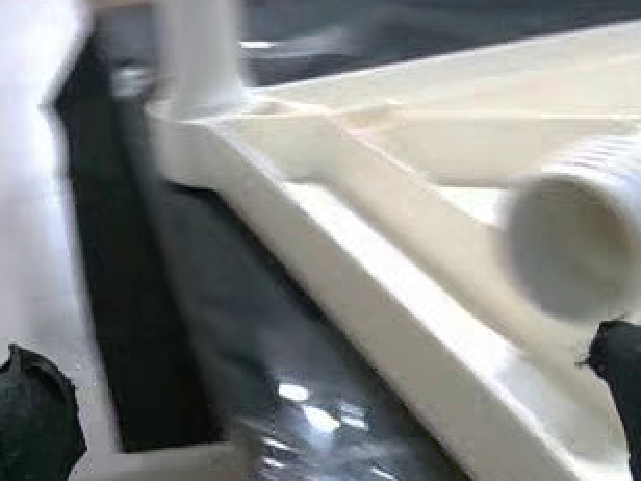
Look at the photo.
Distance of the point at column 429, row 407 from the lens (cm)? 26.1 cm.
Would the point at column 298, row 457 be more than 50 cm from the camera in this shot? No.
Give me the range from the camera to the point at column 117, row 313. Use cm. 93.5 cm.
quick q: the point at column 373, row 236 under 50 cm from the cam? Yes.
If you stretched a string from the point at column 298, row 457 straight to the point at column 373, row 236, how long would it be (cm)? 12.7 cm.
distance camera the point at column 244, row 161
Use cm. 38.7 cm.
